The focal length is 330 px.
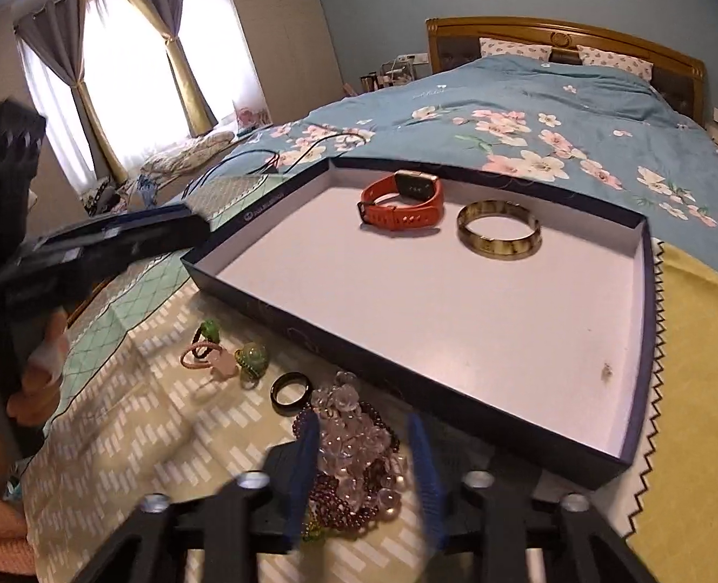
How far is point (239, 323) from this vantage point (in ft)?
0.686

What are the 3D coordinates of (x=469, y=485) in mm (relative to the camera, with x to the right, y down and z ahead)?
(27, 46, 67)

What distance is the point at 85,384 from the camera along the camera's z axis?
202mm

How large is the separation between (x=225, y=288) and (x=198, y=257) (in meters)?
0.070

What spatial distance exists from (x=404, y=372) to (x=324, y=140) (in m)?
0.912

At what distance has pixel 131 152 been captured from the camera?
1.831 meters

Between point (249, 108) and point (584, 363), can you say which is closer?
point (584, 363)

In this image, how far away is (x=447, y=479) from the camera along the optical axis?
0.073 metres

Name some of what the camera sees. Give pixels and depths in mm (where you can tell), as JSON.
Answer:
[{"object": "pink hair tie", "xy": [196, 354]}, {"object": "orange watch", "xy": [403, 201]}, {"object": "yellow cloth", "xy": [711, 396]}, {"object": "black ring", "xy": [291, 386]}, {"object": "dark blue tray", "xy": [414, 390], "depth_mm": 127}, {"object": "tortoiseshell bangle", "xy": [499, 229]}]

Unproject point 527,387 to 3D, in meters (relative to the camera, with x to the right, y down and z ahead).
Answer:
(0.078, 0.042, 0.133)

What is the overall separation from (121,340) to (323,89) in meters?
2.853

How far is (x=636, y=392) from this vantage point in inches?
3.84

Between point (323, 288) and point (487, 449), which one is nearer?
point (487, 449)

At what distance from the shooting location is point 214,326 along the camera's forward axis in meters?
0.201

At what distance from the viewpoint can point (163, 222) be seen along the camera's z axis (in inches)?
5.34

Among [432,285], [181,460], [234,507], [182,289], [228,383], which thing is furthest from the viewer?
[182,289]

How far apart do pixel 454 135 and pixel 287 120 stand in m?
2.231

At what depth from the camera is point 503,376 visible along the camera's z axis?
0.461 feet
